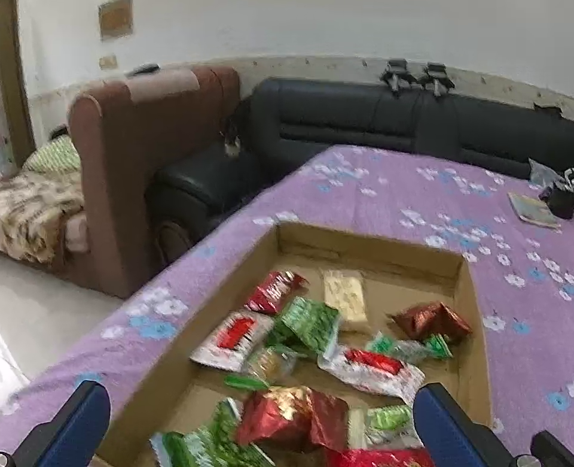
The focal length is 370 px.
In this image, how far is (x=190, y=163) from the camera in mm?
1466

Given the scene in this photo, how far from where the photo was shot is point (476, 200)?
572 mm

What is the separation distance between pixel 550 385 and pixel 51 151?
8.988ft

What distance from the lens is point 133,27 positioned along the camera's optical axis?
1.97 metres

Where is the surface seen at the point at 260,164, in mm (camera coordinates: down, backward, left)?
(-320, -1689, 118)

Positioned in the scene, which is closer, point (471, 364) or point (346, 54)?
point (471, 364)

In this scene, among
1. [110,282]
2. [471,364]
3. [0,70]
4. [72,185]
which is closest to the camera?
[471,364]

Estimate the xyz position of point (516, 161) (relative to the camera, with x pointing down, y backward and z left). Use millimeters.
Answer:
(-335, -1334, -983)

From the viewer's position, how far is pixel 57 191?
5.595ft

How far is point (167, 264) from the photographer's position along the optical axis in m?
1.51

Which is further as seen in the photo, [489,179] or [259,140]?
[259,140]

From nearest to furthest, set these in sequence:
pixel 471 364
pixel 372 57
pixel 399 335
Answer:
pixel 471 364
pixel 399 335
pixel 372 57

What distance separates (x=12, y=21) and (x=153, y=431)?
3.53m

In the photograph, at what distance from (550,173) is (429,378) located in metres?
1.28

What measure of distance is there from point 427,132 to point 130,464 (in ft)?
5.11

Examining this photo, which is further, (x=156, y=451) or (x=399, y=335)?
(x=399, y=335)

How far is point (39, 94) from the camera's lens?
249.7 centimetres

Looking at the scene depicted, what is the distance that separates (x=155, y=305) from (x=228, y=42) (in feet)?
6.31

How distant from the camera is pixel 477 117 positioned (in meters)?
1.38

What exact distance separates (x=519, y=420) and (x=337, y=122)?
1515 millimetres

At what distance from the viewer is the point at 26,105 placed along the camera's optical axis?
2.47 m

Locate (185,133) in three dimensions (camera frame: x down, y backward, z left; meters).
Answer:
(-0.445, -1.524, 0.436)

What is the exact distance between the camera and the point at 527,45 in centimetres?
130.7
